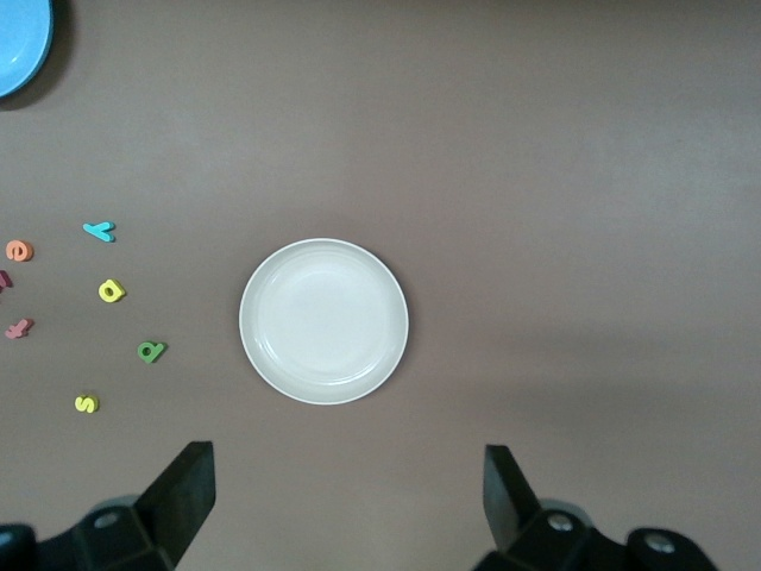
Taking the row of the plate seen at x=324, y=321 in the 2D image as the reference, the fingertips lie below it.
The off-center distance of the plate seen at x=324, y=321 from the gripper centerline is 5.8 centimeters left.
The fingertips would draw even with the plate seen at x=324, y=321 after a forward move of 39.5 centimeters.
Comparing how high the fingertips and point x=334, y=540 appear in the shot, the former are higher.
